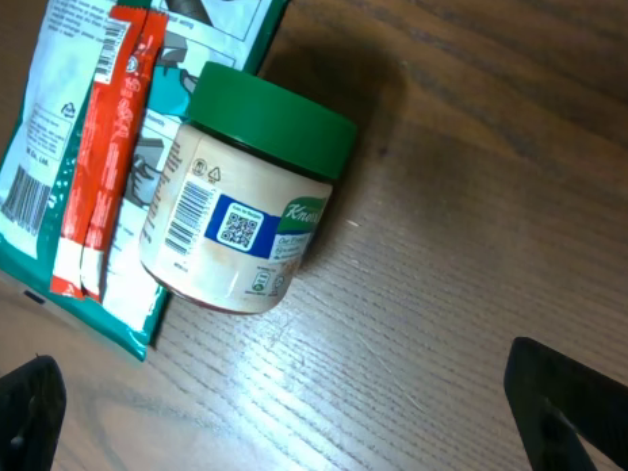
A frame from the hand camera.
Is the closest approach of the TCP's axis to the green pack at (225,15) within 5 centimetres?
No.

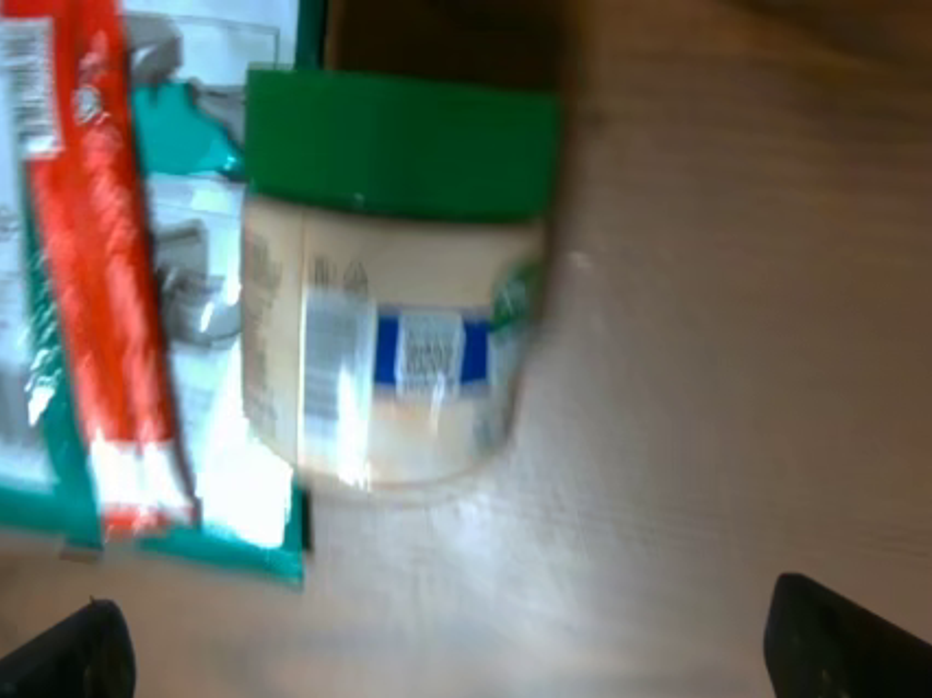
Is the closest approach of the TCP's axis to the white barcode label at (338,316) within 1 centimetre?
No.

